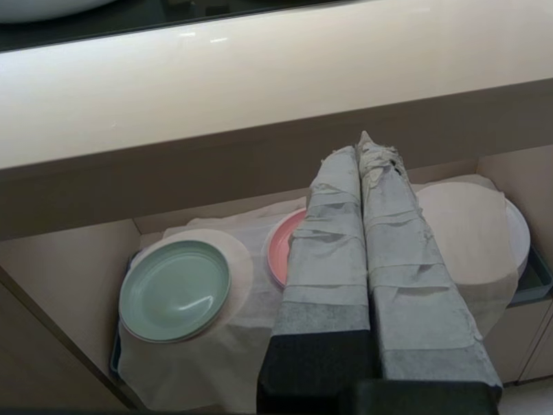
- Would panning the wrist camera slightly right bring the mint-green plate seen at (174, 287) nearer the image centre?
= no
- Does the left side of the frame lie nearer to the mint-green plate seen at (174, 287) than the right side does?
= yes
